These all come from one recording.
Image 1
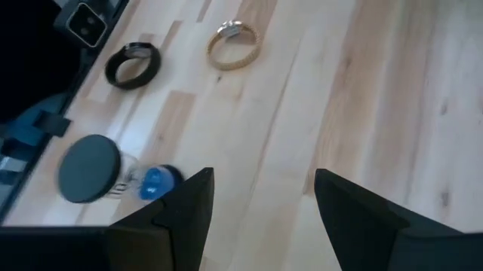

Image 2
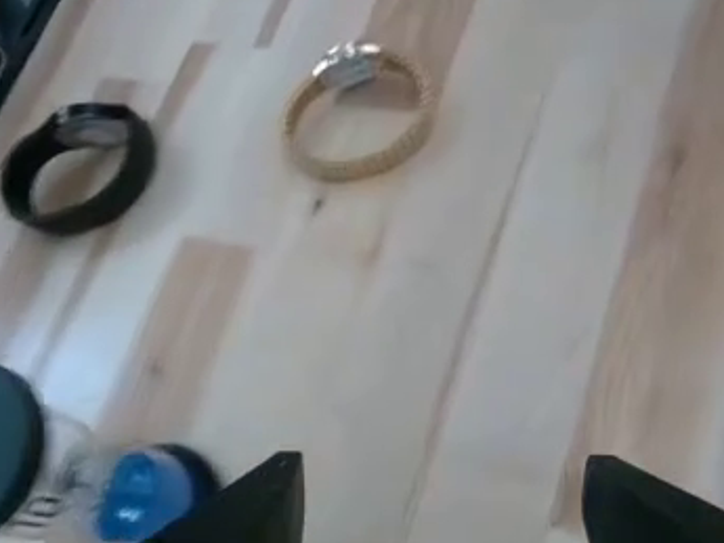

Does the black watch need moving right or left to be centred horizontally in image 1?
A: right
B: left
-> A: right
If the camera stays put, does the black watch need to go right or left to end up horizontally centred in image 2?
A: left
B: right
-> B: right
